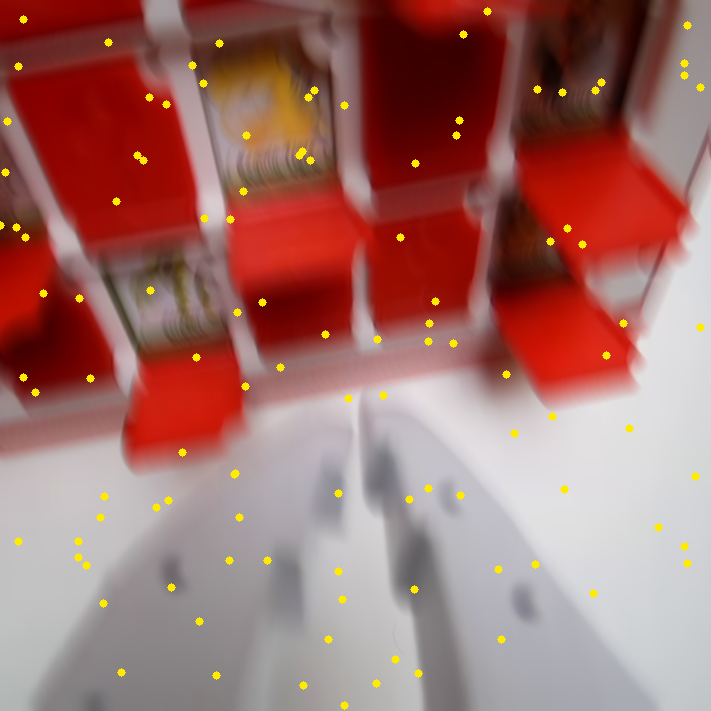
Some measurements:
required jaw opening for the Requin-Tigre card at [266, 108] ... 2.5 cm
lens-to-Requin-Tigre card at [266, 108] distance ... 11.1 cm
